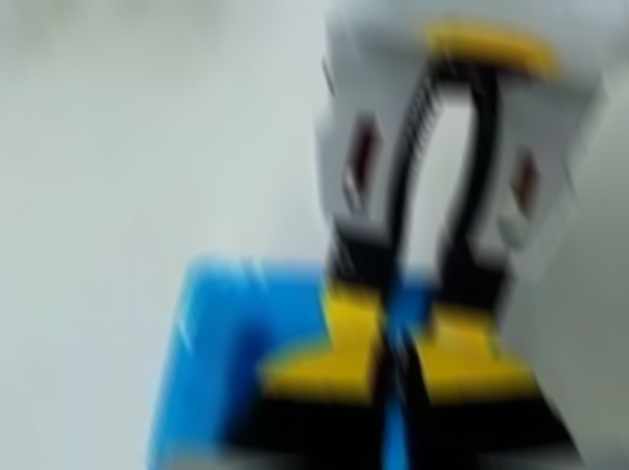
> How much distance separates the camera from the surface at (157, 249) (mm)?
Roughly 282 mm
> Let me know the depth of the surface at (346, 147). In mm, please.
Roughly 156 mm
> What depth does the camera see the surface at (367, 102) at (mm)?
Roughly 149 mm
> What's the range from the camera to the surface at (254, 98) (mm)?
Roughly 346 mm
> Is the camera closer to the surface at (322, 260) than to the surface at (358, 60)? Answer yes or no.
No
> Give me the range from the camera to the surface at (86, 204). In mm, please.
Roughly 305 mm
